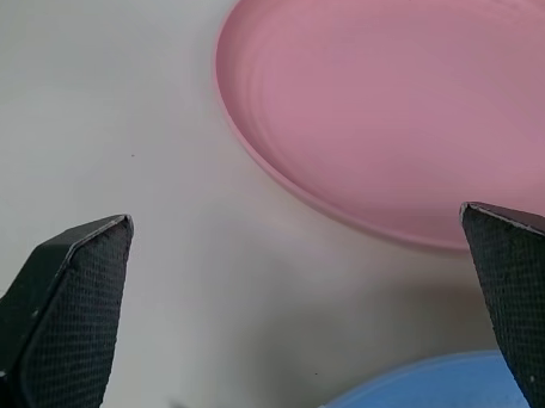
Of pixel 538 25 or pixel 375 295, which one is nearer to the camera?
pixel 375 295

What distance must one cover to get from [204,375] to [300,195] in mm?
75

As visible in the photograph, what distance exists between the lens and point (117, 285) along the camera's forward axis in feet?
0.297

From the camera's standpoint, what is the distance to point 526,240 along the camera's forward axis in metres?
0.081

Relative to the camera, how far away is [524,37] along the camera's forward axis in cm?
26.0

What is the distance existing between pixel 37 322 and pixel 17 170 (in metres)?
0.177

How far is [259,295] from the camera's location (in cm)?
17.5

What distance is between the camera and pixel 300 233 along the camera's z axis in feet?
0.625

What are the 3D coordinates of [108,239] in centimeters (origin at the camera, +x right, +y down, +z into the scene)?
(-3.0, 0.7, 8.5)

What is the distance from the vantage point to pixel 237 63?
22.7 centimetres

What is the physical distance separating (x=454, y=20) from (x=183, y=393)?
240 millimetres

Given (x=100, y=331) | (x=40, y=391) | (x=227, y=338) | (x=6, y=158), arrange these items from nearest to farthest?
(x=40, y=391)
(x=100, y=331)
(x=227, y=338)
(x=6, y=158)

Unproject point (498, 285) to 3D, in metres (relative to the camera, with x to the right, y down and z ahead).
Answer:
(0.043, 0.015, 0.090)

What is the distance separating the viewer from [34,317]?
61 millimetres

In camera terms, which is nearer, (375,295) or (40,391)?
(40,391)

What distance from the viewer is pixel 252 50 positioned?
236 mm

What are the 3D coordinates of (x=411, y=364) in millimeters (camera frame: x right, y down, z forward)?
(47, 55, 162)

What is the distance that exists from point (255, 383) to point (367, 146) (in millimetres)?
114

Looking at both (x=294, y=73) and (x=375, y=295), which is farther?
(x=294, y=73)

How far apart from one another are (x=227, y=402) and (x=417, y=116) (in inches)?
6.10

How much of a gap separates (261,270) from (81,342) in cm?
11.2

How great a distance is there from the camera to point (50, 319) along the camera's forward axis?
6.3 cm

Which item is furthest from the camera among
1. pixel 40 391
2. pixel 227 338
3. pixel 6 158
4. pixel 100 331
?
pixel 6 158
